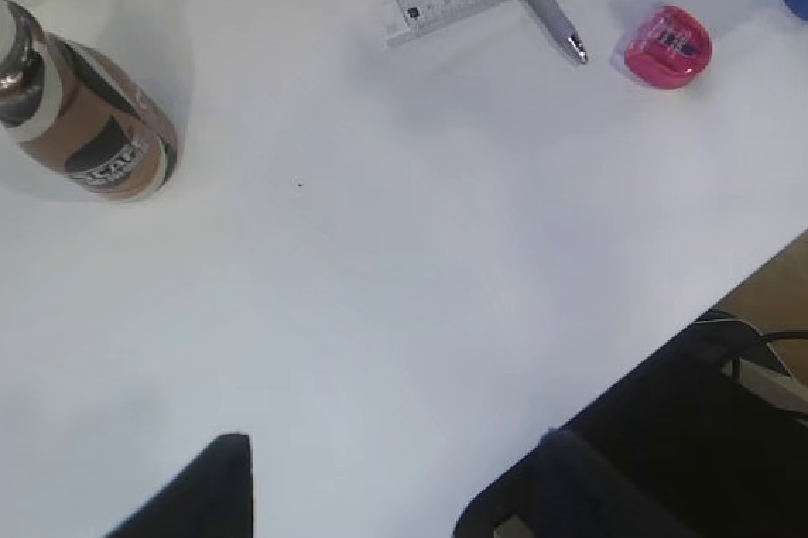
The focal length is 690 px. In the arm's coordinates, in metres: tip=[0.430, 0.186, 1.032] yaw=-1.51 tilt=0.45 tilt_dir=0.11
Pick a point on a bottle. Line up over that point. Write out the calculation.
Bottle: at (64, 102)
Where the gripper would land: (397, 395)
Offset right in the image ≈ -0.133 m
Offset up in the image ≈ 0.120 m
Image right, in the arm's axes = (cos(yaw), sin(yaw)) = (cos(-1.51), sin(-1.51)) = (0.061, -0.998)
Image up, in the arm's axes = (-sin(yaw), cos(yaw)) = (0.998, 0.061)
Move = offset right * image right + offset up * image up = -0.133 * (0.061, -0.998) + 0.120 * (0.998, 0.061) = (0.112, 0.140) m
Target = tip + move = (0.430, 0.186) + (0.112, 0.140) = (0.542, 0.326) m
Distance to move = sqrt(0.112^2 + 0.140^2) = 0.179 m
Lined up before moving (within 0.02 m)? 0.179 >= 0.02, so no
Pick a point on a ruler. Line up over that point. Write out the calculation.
Ruler: at (418, 10)
Where the gripper would land: (397, 395)
Offset right in the image ≈ 0.010 m
Offset up in the image ≈ 0.217 m
Image right, in the arm's axes = (cos(yaw), sin(yaw)) = (cos(-1.51), sin(-1.51)) = (0.061, -0.998)
Image up, in the arm's axes = (-sin(yaw), cos(yaw)) = (0.998, 0.061)
Move = offset right * image right + offset up * image up = 0.010 * (0.061, -0.998) + 0.217 * (0.998, 0.061) = (0.217, 0.003) m
Target = tip + move = (0.430, 0.186) + (0.217, 0.003) = (0.647, 0.189) m
Distance to move = sqrt(0.217^2 + 0.003^2) = 0.217 m
Lined up before moving (within 0.02 m)? 0.217 >= 0.02, so no
